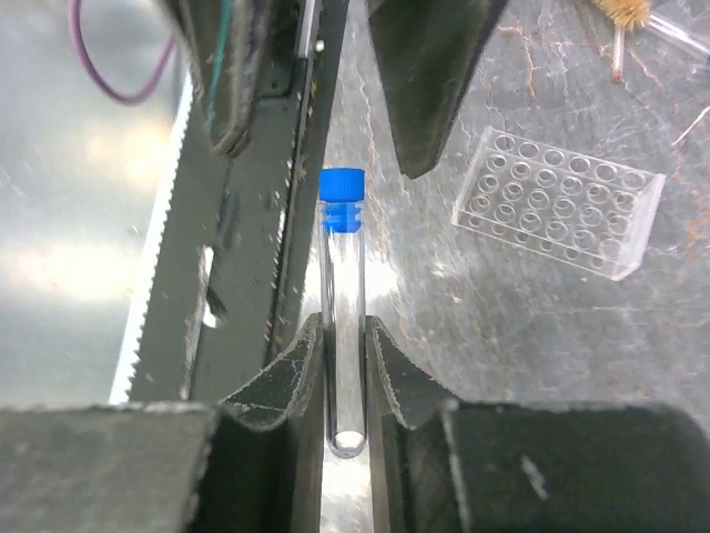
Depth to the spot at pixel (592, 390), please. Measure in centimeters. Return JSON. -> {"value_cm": 30.3}
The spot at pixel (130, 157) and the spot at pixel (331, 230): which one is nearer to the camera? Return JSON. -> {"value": "spot at pixel (331, 230)"}
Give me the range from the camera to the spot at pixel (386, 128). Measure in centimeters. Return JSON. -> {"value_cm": 39.6}
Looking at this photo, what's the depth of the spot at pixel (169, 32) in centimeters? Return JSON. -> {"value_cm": 47.6}
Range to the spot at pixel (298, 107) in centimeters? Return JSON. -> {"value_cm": 41.8}
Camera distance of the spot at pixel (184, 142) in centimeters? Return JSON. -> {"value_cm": 42.3}
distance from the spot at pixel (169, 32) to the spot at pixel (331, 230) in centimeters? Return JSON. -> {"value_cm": 48.1}
